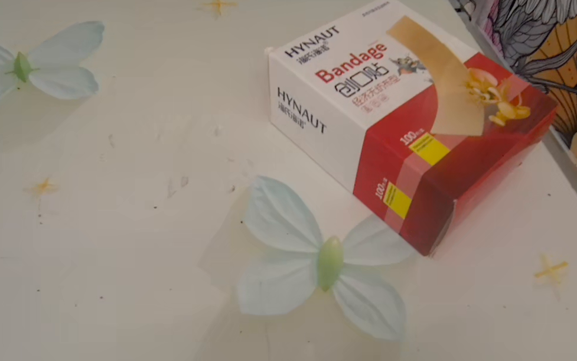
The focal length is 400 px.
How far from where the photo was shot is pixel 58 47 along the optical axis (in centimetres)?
31.8

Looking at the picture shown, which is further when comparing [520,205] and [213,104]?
[213,104]

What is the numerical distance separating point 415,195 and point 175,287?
5.04 inches

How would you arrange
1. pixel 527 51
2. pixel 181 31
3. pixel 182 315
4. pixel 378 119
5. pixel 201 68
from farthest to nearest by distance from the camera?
pixel 527 51 > pixel 181 31 > pixel 201 68 > pixel 378 119 > pixel 182 315

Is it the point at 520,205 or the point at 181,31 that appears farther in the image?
the point at 181,31

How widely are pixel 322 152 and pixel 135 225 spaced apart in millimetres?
111

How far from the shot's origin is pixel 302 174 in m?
0.249

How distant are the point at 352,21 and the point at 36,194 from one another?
0.205 m

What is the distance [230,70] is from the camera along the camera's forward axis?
1.018 ft

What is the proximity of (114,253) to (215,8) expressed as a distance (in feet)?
0.731

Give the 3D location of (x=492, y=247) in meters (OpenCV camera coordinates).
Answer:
(0.119, 0.036, 0.217)

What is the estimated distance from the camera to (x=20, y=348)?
179mm

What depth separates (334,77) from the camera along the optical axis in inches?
9.20

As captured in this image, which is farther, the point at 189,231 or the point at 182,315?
the point at 189,231

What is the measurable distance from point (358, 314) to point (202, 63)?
8.21 inches

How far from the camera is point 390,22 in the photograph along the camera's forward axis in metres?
0.267

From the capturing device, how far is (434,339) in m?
0.182

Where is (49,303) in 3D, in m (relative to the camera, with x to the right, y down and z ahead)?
(-0.112, 0.055, 0.193)

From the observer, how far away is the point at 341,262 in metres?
0.210

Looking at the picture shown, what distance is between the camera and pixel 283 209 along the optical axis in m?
0.231

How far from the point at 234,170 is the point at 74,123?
10.3 cm

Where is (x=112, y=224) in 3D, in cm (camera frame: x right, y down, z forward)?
(-9.2, 2.4, 22.3)

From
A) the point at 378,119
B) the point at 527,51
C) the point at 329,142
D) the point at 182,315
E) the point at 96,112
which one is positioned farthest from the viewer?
the point at 527,51
